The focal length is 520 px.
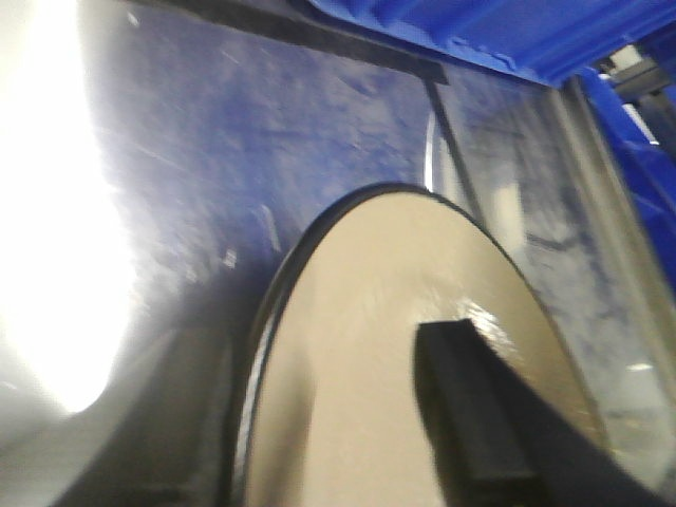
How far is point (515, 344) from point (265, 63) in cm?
17.7

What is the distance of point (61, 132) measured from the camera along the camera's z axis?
0.545 ft

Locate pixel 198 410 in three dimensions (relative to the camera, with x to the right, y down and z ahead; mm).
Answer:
(-20, 28, 82)

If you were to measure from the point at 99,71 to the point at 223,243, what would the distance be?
2.90 inches

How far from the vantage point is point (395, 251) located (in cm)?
19.5

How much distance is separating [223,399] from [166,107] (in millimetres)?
137

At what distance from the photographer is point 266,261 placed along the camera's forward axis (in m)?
0.202

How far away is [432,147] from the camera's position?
33.7 cm

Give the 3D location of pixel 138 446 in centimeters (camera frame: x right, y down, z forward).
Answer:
(-2.6, 2.9, 7.1)

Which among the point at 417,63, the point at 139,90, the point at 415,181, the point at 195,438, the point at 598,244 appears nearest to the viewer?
the point at 195,438

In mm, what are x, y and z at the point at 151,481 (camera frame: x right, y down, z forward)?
(-22, 31, 66)

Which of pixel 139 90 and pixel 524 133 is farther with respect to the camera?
pixel 524 133

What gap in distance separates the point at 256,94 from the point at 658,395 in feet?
1.481

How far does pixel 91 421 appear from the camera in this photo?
0.076 meters

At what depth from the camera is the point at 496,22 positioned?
1.222 feet

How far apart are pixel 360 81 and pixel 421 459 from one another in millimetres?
207

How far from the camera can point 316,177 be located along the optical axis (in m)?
0.245

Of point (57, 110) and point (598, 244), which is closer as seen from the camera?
point (57, 110)

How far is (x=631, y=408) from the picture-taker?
418mm

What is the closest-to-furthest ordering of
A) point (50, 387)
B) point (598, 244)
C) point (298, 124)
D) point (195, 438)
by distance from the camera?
point (195, 438) < point (50, 387) < point (298, 124) < point (598, 244)

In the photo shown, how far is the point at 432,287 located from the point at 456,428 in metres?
0.141

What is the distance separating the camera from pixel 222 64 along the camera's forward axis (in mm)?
227
